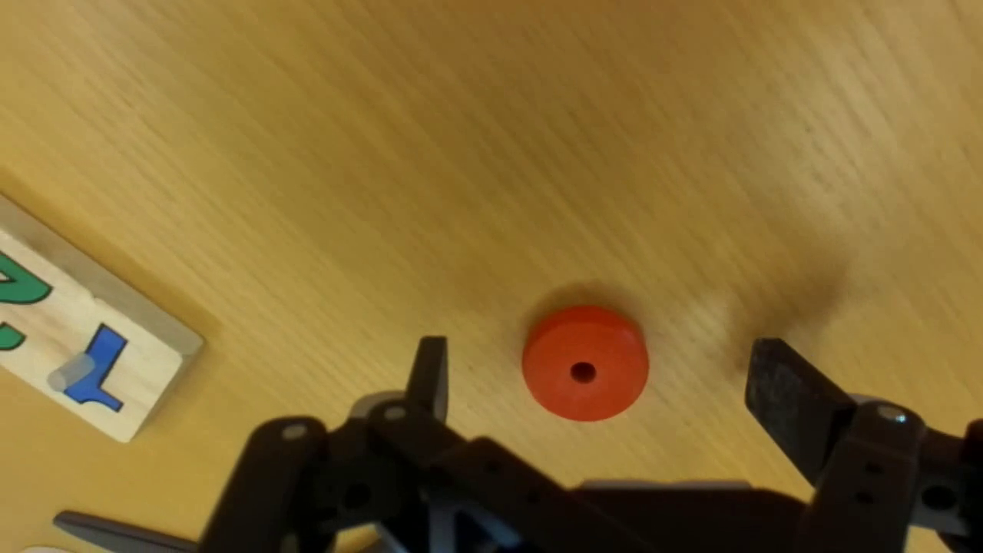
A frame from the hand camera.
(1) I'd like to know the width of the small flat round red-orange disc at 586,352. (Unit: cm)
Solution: 3.7 centimeters
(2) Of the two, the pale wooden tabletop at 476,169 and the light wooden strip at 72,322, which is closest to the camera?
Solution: the pale wooden tabletop
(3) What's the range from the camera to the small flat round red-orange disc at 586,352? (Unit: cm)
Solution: 16.3 centimeters
